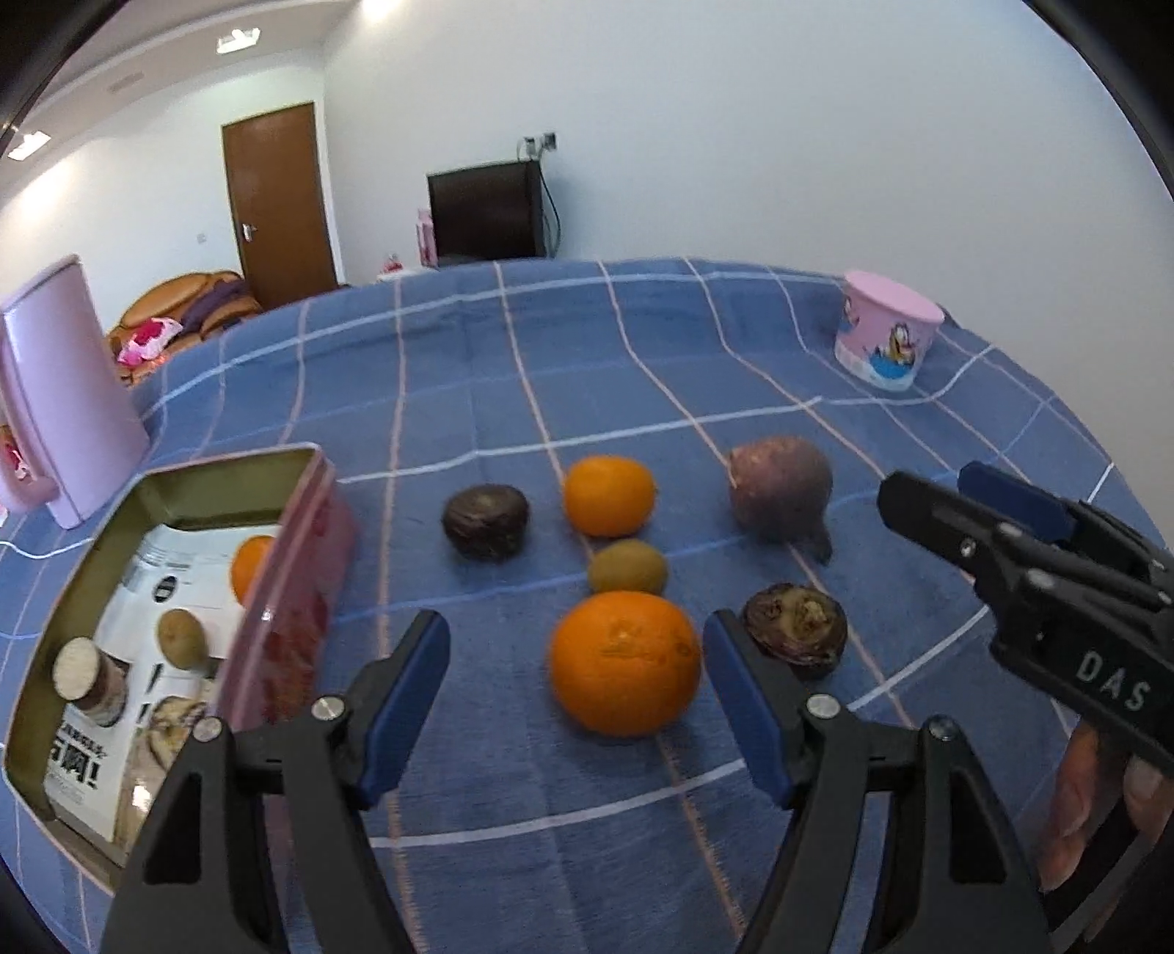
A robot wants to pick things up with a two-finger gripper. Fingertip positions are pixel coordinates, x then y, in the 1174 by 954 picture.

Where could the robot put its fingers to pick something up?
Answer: [[522, 492], [696, 503]]

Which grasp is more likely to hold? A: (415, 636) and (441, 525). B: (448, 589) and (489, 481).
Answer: B

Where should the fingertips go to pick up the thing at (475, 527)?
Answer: [[473, 595], [504, 480]]

